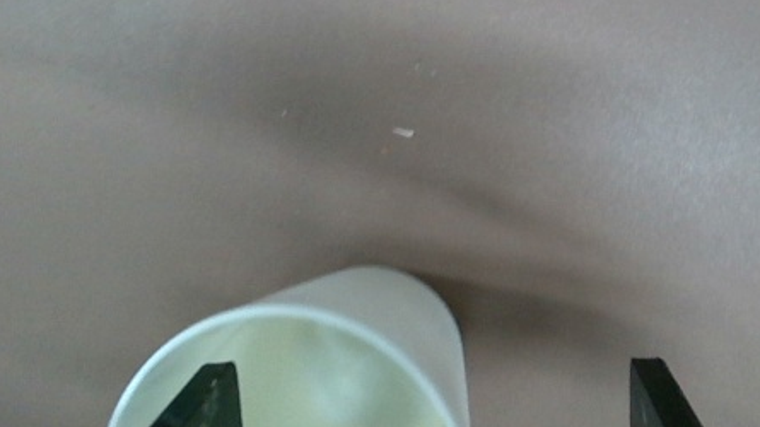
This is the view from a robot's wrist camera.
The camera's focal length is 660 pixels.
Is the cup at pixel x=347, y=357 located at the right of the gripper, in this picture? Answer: No.
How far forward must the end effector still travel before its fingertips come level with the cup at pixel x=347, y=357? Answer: 4.4 centimetres.
